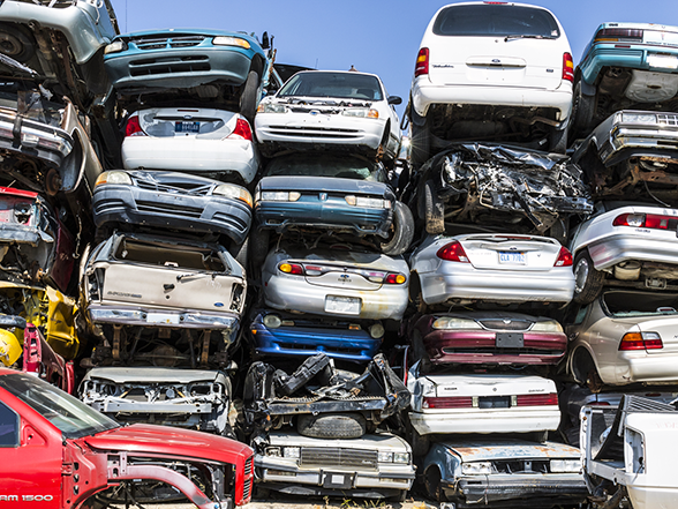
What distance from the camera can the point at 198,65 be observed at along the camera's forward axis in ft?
27.2

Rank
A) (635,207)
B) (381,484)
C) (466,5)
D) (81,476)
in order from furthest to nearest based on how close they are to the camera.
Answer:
(466,5) → (635,207) → (381,484) → (81,476)

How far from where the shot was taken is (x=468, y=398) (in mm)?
6780

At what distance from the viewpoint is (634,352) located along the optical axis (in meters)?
6.84

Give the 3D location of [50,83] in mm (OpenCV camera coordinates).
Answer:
(-4125, -2440, 9357)

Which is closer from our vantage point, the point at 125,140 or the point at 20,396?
the point at 20,396

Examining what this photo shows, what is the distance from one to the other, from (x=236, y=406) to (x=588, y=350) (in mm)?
4296

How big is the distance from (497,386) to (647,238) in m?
2.43

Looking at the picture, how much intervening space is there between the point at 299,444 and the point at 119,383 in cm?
190

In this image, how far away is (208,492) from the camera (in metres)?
4.24

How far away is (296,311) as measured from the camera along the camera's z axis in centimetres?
736

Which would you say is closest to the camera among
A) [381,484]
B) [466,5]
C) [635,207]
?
[381,484]

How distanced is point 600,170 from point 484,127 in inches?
67.4

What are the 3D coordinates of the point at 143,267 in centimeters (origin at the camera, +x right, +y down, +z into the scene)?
(-201, 13, 670)

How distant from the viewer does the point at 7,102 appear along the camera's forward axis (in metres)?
8.30

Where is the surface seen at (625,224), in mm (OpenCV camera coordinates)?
(3306, -346, 7357)

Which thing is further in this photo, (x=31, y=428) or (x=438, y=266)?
(x=438, y=266)

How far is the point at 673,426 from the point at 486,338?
2863mm

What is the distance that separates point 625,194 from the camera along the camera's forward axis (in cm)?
892

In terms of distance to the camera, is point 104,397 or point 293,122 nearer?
point 104,397

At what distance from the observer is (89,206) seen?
9.15 metres

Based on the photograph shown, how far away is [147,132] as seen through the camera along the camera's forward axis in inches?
324

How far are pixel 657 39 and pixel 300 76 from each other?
16.0 ft
